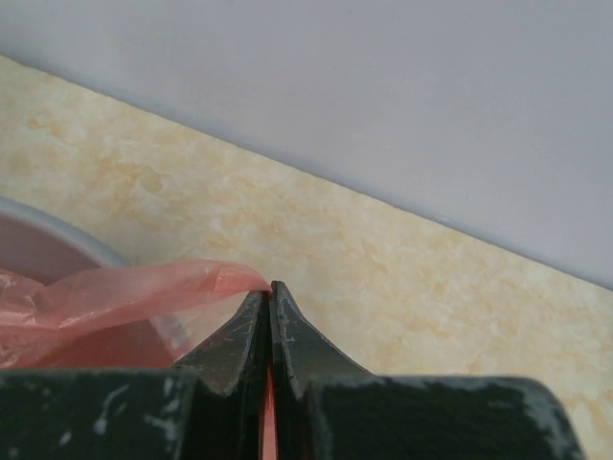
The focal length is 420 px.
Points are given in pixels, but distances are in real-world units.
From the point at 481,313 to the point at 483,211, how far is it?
0.405 feet

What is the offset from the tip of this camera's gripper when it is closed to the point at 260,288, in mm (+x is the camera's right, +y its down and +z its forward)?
(-2, -2, -14)

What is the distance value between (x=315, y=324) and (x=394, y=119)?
0.744 feet

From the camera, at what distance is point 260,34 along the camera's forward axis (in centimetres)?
34.7

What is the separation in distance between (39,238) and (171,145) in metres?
0.317

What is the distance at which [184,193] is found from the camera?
46.1cm

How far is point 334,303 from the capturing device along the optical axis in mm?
466

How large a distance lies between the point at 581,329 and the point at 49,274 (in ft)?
1.948

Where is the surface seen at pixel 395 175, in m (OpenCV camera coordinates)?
(0.100, -0.062, 0.481)

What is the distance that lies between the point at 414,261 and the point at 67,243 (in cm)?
40.5

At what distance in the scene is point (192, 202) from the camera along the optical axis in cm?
46.0

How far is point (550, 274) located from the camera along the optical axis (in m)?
0.553

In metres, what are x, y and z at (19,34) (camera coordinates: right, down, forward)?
(-0.310, -0.211, 0.426)

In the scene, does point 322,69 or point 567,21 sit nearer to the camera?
point 567,21

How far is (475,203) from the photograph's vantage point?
0.486 meters

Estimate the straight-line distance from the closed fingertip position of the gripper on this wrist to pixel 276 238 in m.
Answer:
0.325

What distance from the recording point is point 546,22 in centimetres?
27.6

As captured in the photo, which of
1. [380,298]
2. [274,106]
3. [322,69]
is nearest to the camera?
[322,69]

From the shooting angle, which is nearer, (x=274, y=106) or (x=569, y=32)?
(x=569, y=32)

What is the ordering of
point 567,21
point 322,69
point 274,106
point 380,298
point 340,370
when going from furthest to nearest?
point 380,298
point 274,106
point 322,69
point 567,21
point 340,370

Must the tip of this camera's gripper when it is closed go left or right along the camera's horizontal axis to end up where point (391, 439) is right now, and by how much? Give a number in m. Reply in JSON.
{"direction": "right", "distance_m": 0.019}

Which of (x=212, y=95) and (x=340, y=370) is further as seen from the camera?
(x=212, y=95)

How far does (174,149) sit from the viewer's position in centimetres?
47.5

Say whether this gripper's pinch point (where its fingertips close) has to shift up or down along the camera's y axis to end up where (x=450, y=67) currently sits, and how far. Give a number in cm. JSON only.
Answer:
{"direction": "up", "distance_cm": 14.7}

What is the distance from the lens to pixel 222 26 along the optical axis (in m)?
0.349

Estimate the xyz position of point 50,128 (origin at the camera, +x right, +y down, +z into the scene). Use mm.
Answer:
(-287, -113, 444)

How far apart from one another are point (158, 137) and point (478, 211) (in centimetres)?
38.4
